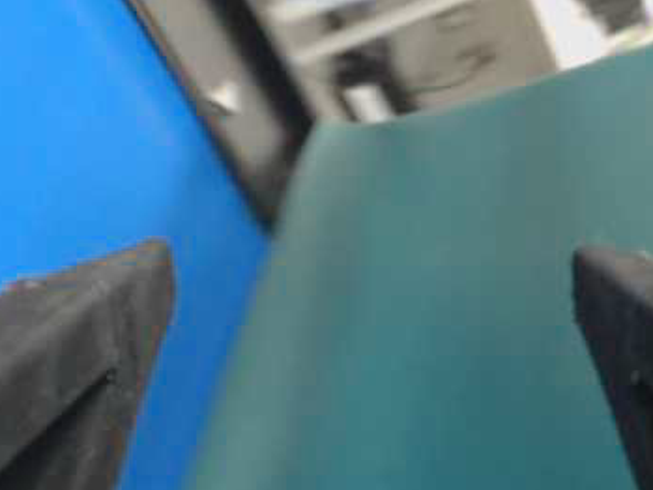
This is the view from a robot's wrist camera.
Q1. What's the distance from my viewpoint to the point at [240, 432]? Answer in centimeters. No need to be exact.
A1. ~74 cm

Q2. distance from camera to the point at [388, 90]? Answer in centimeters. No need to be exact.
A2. ~229 cm

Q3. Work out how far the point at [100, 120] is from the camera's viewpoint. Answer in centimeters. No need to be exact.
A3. ~71 cm

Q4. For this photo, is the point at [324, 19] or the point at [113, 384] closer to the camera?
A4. The point at [113, 384]

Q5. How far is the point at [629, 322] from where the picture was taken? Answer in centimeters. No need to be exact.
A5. ~13 cm

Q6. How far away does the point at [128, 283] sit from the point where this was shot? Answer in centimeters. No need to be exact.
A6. ~14 cm

